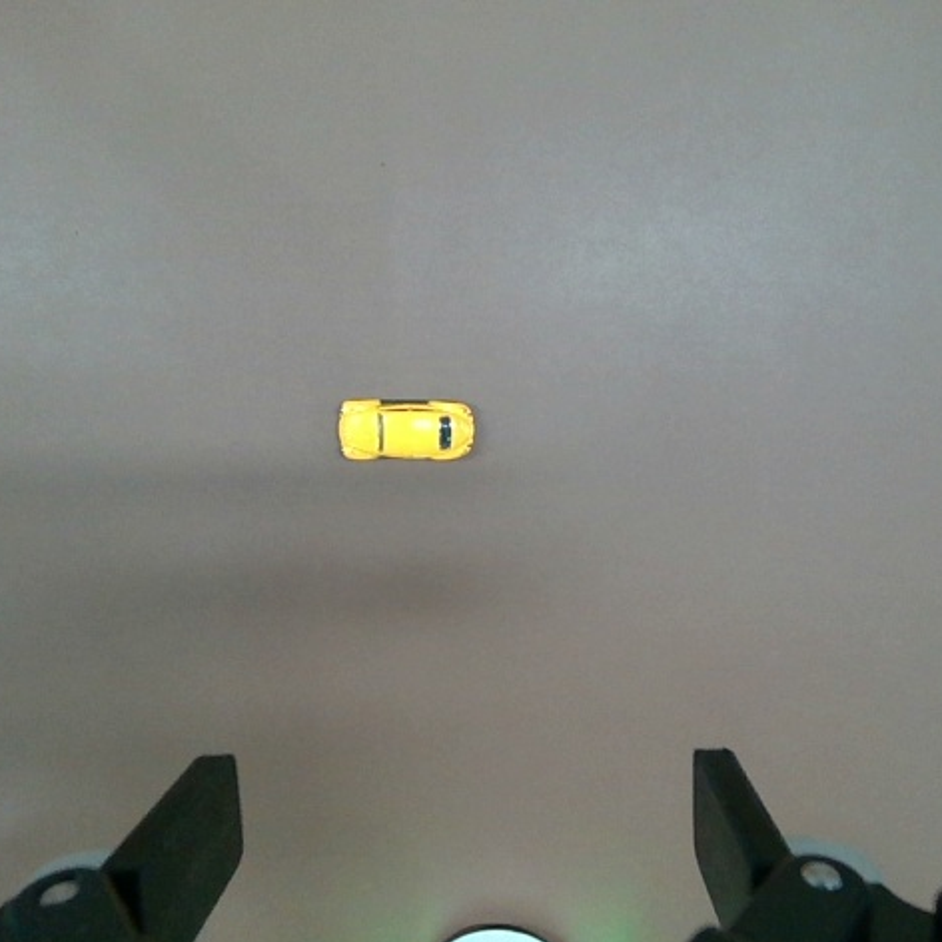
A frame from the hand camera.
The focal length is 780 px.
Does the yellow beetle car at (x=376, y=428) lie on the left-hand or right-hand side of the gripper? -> left
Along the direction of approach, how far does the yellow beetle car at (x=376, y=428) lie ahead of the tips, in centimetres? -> approximately 42.7 cm
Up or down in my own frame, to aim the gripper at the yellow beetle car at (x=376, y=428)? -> up
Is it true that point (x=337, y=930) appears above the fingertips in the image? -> no
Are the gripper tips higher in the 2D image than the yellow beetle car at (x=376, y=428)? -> no
